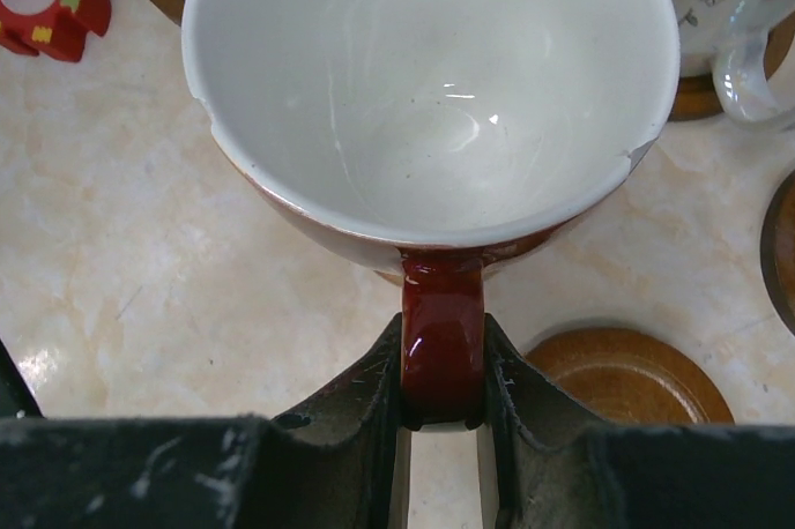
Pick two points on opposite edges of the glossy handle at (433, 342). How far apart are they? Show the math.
Real size: about 1.6 cm
Opposite edges: (403, 343), (482, 342)
Size in pixels = sqrt((482 - 403)^2 + (343 - 342)^2) = 79 px
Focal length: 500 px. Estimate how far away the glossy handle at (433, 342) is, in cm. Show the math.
Depth = focal length * real size / size in pixels = 500 * 1.6 / 79 = 10.1 cm
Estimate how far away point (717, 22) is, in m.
0.18
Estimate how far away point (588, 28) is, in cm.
13.7
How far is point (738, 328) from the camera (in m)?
0.22
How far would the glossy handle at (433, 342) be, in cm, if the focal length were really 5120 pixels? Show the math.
Depth = focal length * real size / size in pixels = 5120 * 1.6 / 79 = 103.7 cm
